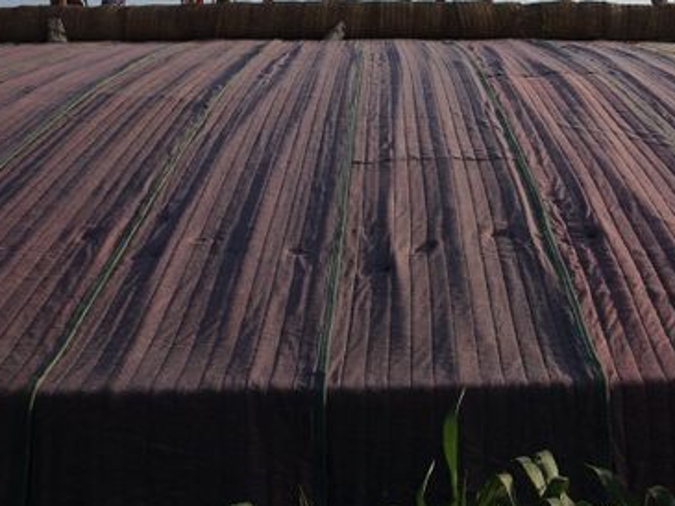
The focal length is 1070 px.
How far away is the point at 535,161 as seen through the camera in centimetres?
658

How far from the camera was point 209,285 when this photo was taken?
539 centimetres

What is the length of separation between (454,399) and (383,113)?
354cm

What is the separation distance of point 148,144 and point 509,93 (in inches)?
108

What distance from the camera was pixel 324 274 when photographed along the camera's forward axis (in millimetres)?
5417

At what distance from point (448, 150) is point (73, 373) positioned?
9.86 ft

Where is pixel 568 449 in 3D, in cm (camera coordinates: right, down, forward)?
(97, 83, 442)

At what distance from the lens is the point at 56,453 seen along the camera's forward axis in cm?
458

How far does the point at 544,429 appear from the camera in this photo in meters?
4.43

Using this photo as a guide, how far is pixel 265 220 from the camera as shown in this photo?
19.6 ft

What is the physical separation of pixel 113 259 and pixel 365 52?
5.05 meters

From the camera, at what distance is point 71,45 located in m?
11.4

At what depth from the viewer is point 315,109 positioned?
7775 mm

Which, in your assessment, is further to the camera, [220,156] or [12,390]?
[220,156]

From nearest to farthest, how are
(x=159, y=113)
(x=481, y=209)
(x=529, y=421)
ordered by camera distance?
(x=529, y=421)
(x=481, y=209)
(x=159, y=113)

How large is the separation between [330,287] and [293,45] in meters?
5.94

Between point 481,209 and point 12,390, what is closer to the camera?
point 12,390

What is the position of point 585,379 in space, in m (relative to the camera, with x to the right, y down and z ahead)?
(1.05, 0.54, 4.46)

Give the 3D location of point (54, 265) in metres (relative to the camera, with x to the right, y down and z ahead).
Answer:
(-1.44, 0.06, 5.66)

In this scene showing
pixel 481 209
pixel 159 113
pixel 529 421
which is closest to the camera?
pixel 529 421

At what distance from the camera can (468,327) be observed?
4.89 m

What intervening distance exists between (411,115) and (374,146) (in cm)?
71

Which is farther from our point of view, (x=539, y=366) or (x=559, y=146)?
(x=559, y=146)
